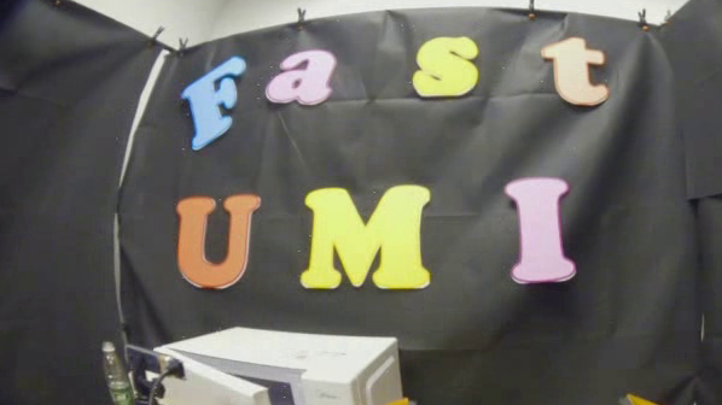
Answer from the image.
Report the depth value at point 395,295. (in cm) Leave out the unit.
97.6
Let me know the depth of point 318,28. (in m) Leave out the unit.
1.323
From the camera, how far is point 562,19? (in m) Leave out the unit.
1.039
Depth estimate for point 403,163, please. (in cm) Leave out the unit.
107.5
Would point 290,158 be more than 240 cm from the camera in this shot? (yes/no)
no
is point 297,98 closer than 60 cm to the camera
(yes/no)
no
